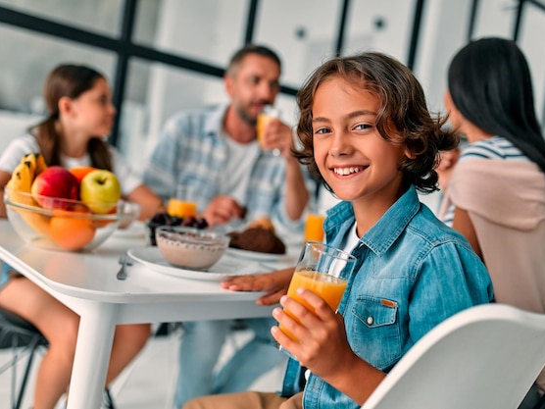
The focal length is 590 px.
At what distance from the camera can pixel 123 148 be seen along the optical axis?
17.9 ft

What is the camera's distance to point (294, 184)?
8.02 feet

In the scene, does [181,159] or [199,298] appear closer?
[199,298]

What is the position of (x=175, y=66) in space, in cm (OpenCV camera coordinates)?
(-50, -72, 304)

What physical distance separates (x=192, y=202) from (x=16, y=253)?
81cm

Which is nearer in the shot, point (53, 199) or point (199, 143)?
point (53, 199)

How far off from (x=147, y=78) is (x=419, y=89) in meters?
6.24

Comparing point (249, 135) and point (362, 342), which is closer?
point (362, 342)

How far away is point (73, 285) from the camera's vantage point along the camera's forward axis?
41.0 inches

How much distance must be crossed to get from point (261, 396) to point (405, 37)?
4.95m

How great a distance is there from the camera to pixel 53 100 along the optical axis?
2224mm

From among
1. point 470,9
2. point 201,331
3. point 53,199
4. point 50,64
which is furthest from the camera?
point 50,64

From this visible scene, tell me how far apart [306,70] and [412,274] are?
6.05m

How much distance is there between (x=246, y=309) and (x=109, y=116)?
125cm

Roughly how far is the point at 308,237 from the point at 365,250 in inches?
29.3

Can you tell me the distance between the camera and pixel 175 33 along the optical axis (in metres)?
6.99

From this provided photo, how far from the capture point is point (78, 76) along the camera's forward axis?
2.23 m

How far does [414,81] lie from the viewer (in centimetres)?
113

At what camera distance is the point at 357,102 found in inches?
42.5

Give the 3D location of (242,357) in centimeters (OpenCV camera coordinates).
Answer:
(-11, 56, 214)

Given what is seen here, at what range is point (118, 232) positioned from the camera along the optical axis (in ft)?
5.70

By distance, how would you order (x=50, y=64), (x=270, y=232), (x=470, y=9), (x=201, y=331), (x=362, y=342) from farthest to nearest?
(x=50, y=64), (x=470, y=9), (x=201, y=331), (x=270, y=232), (x=362, y=342)

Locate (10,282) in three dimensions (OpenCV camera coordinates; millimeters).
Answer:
(-736, 220, 1648)
